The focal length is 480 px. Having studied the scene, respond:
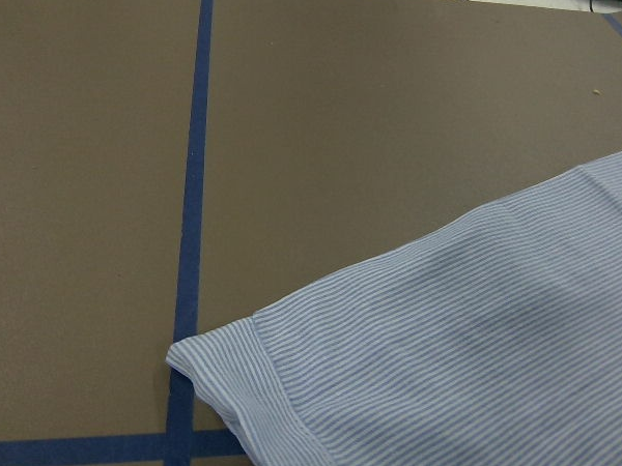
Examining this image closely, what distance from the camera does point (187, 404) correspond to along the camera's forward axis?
19.2 cm

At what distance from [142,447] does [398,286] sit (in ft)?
0.441

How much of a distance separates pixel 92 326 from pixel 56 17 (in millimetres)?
273

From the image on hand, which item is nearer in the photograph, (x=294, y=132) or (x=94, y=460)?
(x=94, y=460)

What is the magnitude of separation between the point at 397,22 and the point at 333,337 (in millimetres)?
319

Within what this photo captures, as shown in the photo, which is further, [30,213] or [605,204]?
[605,204]

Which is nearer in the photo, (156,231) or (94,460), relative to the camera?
(94,460)

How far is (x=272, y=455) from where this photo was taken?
0.554 feet

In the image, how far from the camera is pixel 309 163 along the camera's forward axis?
11.55 inches

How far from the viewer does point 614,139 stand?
1.160 ft

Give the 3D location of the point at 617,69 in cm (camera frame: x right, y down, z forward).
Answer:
(26.8, -14.3, 42.4)

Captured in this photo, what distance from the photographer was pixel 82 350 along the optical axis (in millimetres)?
200

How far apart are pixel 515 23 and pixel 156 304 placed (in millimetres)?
422

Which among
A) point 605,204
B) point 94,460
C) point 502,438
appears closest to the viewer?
point 94,460

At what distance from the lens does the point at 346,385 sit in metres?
0.204

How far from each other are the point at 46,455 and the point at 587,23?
1.835 ft

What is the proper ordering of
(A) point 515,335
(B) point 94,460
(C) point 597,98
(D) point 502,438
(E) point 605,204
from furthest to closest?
(C) point 597,98 > (E) point 605,204 > (A) point 515,335 > (D) point 502,438 > (B) point 94,460

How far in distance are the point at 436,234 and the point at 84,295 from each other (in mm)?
182

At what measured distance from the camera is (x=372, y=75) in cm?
36.6

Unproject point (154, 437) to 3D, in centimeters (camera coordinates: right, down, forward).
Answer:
(-6.0, 7.8, 18.2)

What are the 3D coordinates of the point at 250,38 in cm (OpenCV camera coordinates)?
(-4.7, -15.1, 37.7)

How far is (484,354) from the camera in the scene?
0.728ft

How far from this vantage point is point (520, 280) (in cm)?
25.3
